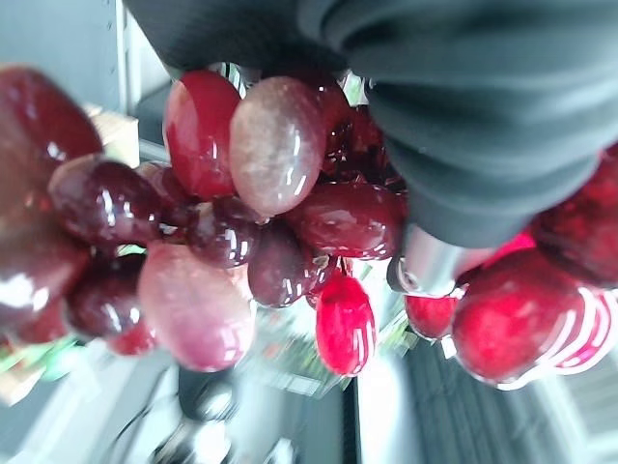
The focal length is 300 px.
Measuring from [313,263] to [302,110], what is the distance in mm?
44

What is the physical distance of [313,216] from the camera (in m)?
0.081

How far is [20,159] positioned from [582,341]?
14.5 cm

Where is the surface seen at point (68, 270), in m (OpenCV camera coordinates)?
(-0.063, 0.005, 0.077)

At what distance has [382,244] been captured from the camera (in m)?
0.078

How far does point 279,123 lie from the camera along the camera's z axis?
66mm

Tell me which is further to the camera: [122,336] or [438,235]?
[122,336]

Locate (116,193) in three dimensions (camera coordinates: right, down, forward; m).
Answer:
(-0.048, -0.013, 0.073)

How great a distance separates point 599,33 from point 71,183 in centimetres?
9.6

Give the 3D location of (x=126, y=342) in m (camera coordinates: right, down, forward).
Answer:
(-0.058, 0.029, 0.093)

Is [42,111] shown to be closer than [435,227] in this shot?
No

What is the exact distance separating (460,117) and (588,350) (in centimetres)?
6.0

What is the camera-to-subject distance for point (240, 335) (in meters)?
0.085

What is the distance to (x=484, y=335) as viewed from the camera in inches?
2.72

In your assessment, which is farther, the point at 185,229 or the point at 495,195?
the point at 185,229

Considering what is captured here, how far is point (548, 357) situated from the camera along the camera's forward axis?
0.209ft

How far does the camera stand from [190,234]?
0.256 ft

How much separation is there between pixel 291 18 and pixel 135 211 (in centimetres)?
5.6

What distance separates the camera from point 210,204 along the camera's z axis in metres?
0.078

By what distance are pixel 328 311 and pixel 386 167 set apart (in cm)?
5.5

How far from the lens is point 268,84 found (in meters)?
0.067
